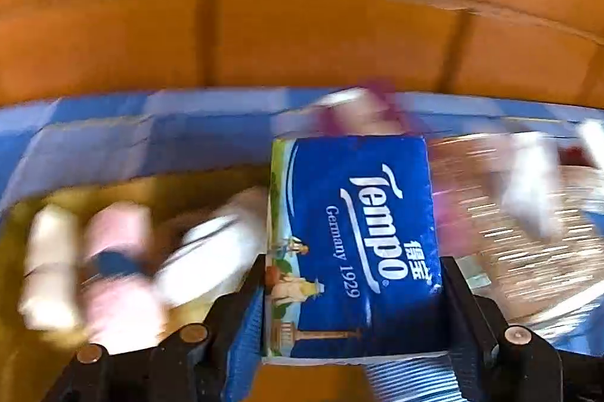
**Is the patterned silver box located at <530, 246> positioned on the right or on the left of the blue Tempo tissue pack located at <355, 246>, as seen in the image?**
right

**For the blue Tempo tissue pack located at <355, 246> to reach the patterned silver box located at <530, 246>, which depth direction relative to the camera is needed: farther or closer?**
farther

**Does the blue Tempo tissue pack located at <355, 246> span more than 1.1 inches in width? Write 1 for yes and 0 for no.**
1

